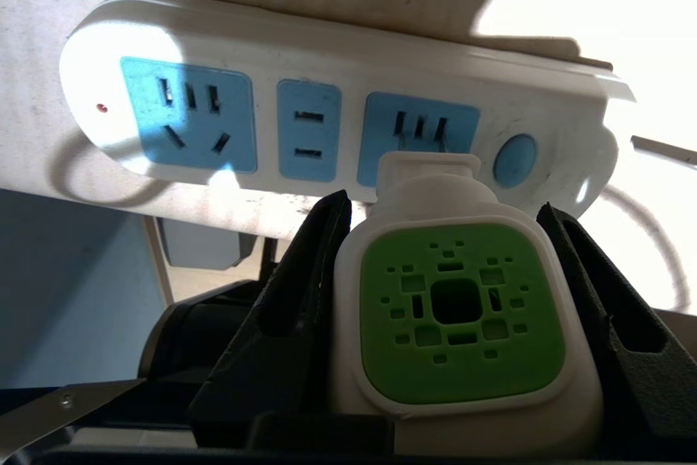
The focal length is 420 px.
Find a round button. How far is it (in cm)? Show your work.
Pixel: (515, 161)
Edge pixels: (501, 185), (529, 135)
Size in pixels = √((529 − 501)² + (185 − 135)²) = 57 px
True size ≈ 1.9 cm
Distance = focal length × true size ÷ size in pixels = 420 × 1.9 ÷ 57 = 14.0 cm
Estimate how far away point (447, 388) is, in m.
0.07
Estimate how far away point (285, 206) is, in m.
0.18
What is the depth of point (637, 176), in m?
0.17
